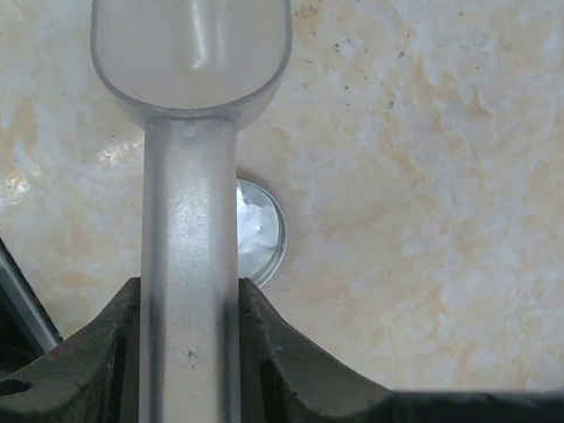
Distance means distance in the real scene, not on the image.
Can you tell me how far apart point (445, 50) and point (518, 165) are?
0.105m

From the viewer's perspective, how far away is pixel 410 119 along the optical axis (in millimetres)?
327

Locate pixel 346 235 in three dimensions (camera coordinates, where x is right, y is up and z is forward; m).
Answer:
(0.041, -0.016, 0.346)

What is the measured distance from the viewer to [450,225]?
0.370 metres

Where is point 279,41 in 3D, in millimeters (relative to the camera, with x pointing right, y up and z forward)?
(-1, 47, 138)

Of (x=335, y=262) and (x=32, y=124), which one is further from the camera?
(x=335, y=262)

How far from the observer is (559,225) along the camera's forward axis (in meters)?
0.402

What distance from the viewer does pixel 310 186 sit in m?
0.323

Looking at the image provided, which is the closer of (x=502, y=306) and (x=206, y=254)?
(x=206, y=254)

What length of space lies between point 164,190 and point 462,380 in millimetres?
393

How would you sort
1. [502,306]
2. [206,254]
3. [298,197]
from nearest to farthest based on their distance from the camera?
1. [206,254]
2. [298,197]
3. [502,306]

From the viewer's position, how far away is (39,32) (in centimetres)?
23.9

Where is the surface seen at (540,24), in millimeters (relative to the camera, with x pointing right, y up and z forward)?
(155, 113, 329)

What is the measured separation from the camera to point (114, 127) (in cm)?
26.9

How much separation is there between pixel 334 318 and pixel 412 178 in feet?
0.370

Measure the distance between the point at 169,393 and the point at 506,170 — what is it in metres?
0.317

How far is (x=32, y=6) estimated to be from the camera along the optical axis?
23.4 centimetres

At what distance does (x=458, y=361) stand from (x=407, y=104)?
0.741 ft

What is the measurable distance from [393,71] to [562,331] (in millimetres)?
285

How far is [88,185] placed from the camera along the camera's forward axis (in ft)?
0.908

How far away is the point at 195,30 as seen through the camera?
0.428 feet

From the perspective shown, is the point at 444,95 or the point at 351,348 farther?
the point at 351,348

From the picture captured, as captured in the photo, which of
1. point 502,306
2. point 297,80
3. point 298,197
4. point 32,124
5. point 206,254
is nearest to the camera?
point 206,254
